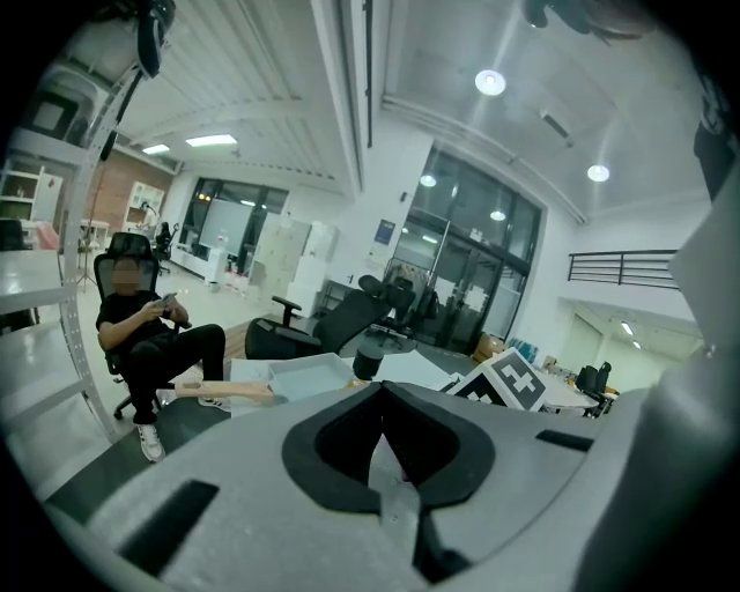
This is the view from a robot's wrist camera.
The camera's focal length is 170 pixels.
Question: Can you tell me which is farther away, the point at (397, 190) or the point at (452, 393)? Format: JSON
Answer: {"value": "point at (397, 190)"}

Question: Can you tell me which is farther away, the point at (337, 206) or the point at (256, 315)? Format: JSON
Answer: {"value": "point at (337, 206)"}

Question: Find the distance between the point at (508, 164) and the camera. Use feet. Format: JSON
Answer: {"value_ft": 9.9}

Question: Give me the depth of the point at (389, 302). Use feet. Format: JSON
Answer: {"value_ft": 9.3}

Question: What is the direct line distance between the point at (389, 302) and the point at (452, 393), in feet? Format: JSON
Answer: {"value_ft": 8.8}

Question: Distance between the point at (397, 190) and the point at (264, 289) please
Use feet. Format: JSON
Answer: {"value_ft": 10.4}

